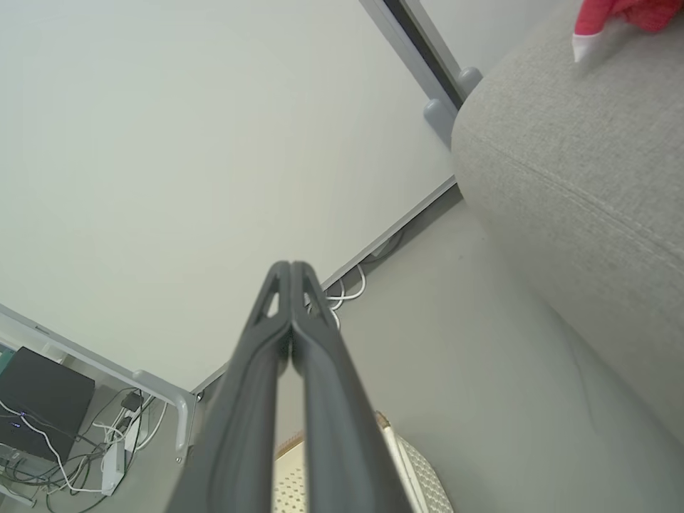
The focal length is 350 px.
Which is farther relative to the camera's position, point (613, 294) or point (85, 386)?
point (85, 386)

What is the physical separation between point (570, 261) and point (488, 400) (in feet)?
1.164

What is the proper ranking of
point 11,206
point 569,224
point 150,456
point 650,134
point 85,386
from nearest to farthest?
1. point 650,134
2. point 569,224
3. point 11,206
4. point 150,456
5. point 85,386

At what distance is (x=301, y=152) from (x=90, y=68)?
38.5 cm

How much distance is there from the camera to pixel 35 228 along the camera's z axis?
623mm

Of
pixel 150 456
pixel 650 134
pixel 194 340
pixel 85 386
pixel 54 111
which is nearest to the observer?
pixel 650 134

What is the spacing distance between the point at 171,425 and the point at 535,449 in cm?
106.6

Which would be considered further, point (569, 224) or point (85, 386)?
point (85, 386)

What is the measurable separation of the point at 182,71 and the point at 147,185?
223 millimetres

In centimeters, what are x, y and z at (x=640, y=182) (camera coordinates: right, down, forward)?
(16.6, -4.1, 21.1)

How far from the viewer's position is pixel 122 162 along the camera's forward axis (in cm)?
60.0

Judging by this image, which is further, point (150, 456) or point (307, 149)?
point (150, 456)

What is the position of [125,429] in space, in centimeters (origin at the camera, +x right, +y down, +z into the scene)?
(-83.9, 67.7, 124.5)

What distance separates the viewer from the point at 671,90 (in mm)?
215

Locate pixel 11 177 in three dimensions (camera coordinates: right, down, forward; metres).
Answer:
(-0.621, -0.149, 0.563)

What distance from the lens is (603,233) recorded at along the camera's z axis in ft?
0.753

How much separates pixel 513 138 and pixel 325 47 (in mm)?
412

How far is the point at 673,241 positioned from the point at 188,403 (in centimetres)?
105.9

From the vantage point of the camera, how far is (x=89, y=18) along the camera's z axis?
478mm

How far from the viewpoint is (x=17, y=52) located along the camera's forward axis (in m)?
0.471

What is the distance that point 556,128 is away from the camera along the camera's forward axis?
0.275 metres

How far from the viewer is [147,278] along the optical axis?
74.0 centimetres

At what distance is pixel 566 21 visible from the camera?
334 millimetres
